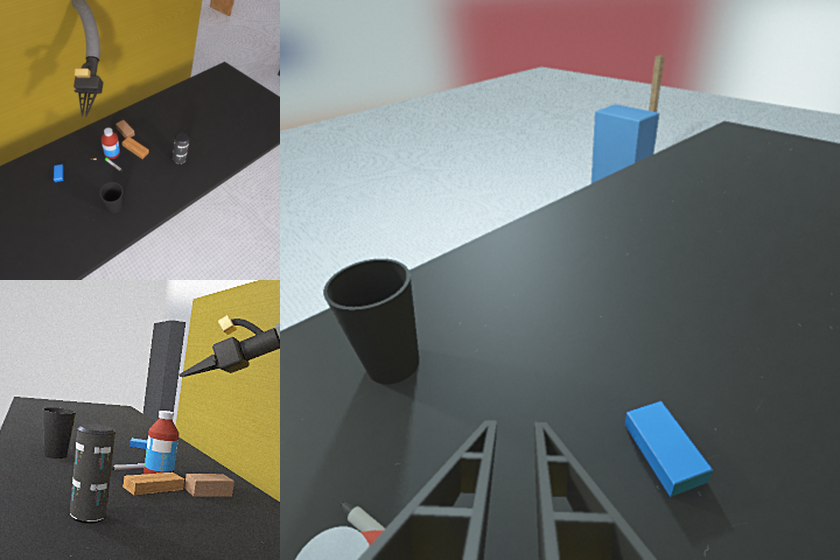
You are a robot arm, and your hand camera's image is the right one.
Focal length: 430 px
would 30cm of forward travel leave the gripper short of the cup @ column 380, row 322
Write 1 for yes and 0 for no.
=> 0
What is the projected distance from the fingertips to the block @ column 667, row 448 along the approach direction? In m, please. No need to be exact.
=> 0.19m
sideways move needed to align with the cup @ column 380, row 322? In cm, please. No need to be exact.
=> 11cm to the left
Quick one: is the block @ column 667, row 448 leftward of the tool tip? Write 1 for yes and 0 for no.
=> 0
